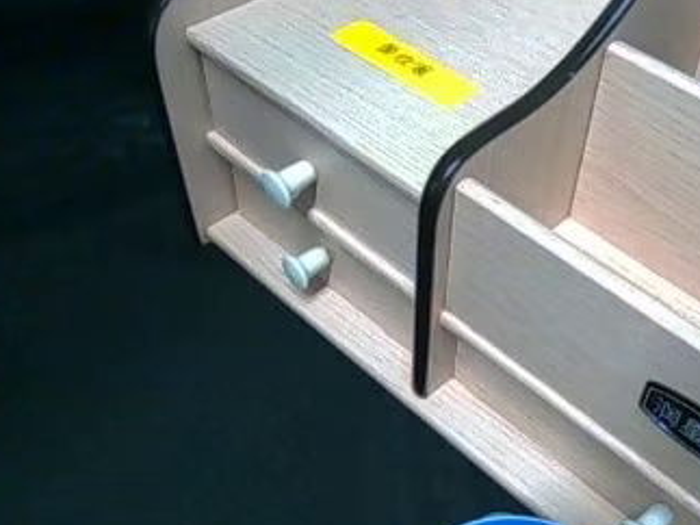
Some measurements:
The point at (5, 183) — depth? The camera is 35.2cm from the point at (5, 183).
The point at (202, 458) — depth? The camera is 25.9cm from the point at (202, 458).
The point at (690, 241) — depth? The camera is 22.9cm from the point at (690, 241).
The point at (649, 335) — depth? The camera is 18.0cm from the point at (649, 335).
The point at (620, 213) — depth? The camera is 24.5cm from the point at (620, 213).
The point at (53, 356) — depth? The camera is 29.0cm from the point at (53, 356).
